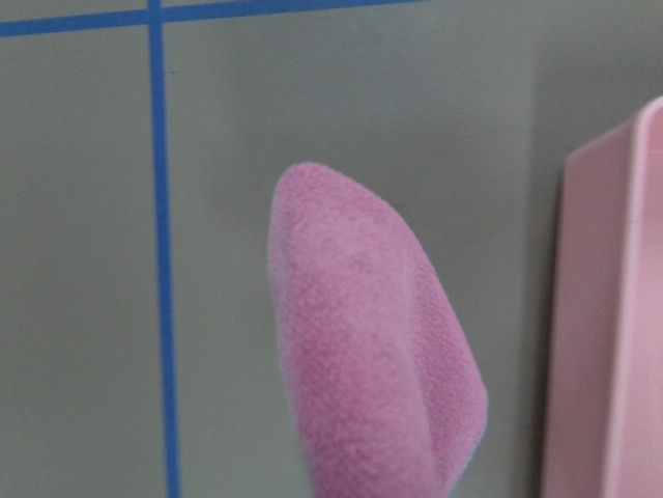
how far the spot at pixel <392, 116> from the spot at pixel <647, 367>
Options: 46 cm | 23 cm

23 cm

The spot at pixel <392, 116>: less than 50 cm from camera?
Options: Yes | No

Yes

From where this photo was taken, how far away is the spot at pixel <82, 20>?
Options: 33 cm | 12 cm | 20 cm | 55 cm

33 cm

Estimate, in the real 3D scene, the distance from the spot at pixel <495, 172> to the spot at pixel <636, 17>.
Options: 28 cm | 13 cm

13 cm

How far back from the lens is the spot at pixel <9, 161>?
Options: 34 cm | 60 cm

34 cm

